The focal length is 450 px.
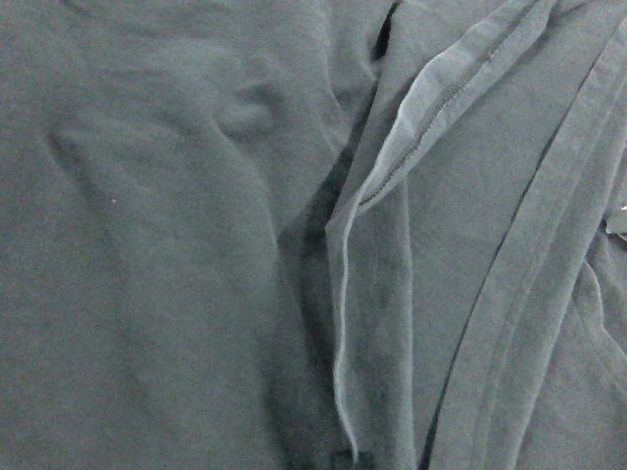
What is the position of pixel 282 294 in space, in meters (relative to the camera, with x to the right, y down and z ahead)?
(-0.013, 0.025, 0.183)

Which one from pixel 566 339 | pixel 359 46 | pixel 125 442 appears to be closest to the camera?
pixel 125 442

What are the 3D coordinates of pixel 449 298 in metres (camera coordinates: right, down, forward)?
(0.061, 0.029, 0.206)

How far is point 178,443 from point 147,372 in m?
0.026

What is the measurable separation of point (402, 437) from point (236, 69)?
176mm

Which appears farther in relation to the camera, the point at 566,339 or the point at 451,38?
the point at 451,38

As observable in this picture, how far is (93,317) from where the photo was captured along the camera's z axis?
0.531 ft

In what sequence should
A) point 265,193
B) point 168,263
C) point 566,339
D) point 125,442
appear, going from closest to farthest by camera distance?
point 125,442 < point 168,263 < point 265,193 < point 566,339

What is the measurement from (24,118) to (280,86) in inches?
4.28

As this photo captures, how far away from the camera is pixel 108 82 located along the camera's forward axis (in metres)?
0.193

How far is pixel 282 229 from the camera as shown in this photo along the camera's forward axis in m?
0.192

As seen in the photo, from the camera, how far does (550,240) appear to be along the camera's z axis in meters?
0.230

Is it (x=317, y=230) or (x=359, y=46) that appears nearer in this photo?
(x=317, y=230)

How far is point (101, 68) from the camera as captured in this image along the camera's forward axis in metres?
0.195

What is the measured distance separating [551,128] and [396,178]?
0.117 meters

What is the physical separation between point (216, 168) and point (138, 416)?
3.92 inches

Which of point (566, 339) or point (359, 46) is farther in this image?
point (359, 46)

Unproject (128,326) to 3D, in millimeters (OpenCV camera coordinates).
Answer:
(-67, 33, 163)

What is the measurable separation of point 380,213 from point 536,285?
0.084 meters

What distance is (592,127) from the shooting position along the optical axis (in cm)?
26.9

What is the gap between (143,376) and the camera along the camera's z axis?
0.159 m

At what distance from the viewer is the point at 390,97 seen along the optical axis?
0.229 m

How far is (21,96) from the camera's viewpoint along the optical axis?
18.4 cm
